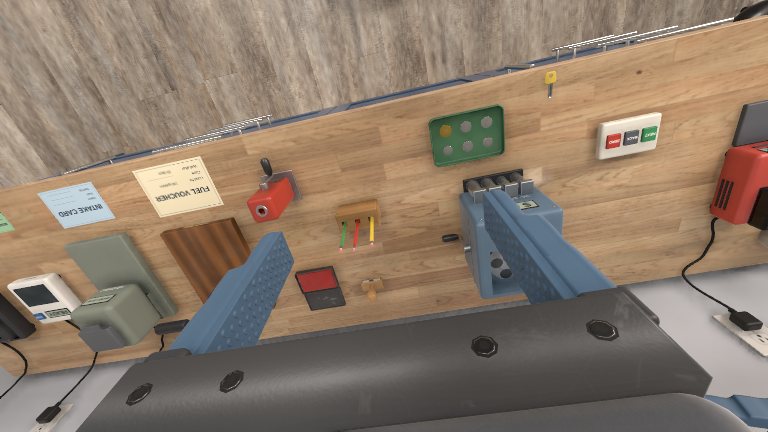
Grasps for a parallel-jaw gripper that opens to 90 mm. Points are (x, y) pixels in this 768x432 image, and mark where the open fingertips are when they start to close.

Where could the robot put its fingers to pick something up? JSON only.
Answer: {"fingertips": [[335, 245], [360, 235]]}

